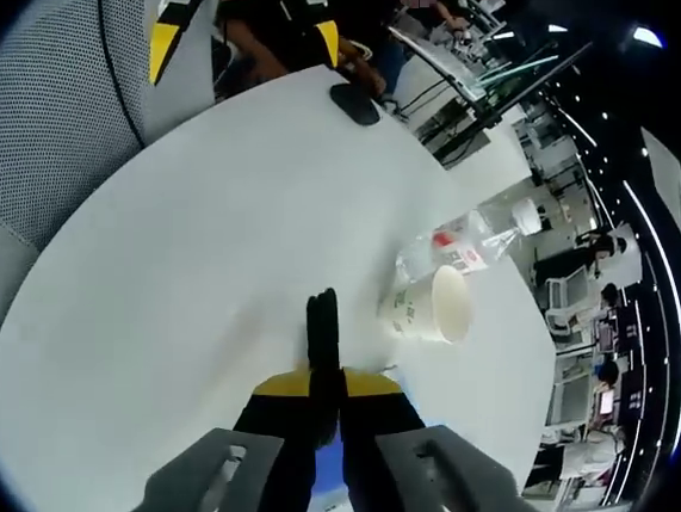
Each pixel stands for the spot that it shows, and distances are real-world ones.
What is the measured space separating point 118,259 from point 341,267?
8.70 inches

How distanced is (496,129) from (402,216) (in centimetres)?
170.2

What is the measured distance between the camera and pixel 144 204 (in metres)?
0.18

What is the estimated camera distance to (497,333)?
40.7cm

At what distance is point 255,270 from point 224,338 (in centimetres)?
6.7

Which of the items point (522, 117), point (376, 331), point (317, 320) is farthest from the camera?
point (522, 117)

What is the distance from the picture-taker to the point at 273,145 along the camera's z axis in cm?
27.5

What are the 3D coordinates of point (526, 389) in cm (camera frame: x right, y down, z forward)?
(47.1, 32.7, 43.4)

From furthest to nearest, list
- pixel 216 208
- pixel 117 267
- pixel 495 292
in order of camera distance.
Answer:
pixel 495 292, pixel 216 208, pixel 117 267

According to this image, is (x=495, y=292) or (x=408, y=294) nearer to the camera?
(x=408, y=294)

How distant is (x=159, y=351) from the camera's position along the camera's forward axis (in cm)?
15.1

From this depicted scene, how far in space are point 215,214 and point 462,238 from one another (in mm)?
237

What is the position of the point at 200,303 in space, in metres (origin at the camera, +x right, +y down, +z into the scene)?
(-0.115, 0.039, 0.183)

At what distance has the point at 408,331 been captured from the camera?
0.767 feet

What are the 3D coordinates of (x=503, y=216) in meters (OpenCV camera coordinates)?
(0.156, -0.038, 0.202)

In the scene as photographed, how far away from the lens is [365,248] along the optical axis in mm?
294

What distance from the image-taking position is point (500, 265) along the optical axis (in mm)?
493

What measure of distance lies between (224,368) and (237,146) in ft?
0.75

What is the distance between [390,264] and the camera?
1.008ft

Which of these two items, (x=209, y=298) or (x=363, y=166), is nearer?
(x=209, y=298)

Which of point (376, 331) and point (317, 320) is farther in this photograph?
point (376, 331)

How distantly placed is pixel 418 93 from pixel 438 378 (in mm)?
1800

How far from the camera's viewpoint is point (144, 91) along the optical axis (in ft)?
0.49
